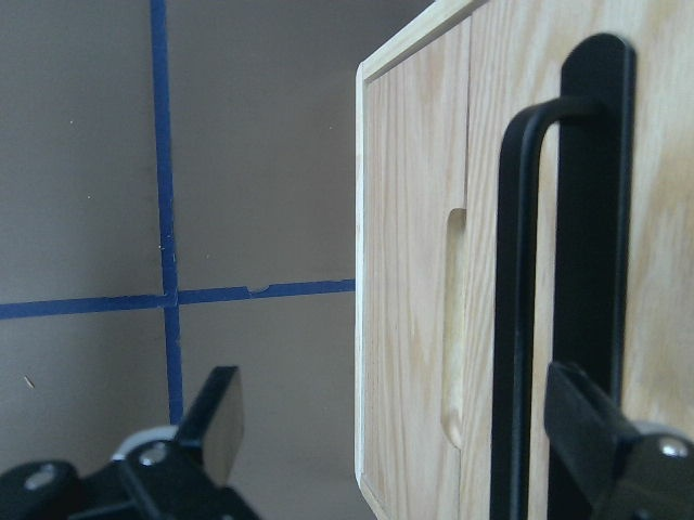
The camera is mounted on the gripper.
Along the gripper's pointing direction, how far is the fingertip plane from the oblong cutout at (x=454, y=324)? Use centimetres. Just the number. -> 10.6
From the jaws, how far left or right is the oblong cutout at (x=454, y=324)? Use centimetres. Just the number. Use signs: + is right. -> +3.8
